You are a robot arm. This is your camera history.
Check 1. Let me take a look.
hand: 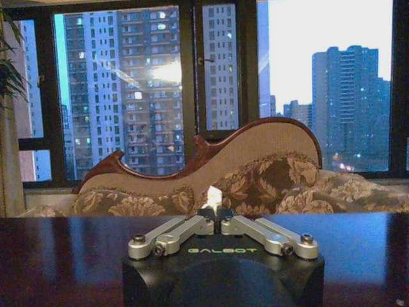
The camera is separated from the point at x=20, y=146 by 2.48m.
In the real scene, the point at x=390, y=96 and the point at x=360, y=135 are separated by 0.44m, point to point.
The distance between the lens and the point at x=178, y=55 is 2.37m.
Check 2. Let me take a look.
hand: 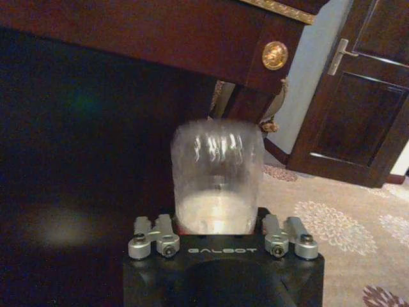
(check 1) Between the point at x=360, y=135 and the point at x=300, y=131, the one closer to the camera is the point at x=300, y=131.
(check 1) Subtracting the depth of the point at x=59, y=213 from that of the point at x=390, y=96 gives 0.98m.
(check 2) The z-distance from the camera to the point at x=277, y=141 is 2.19m.
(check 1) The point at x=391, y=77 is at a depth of 2.28m.
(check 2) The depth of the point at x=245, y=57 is 0.38m.
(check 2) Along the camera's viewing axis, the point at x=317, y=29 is 1.87m out.
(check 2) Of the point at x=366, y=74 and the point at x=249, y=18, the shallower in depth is the point at x=249, y=18.
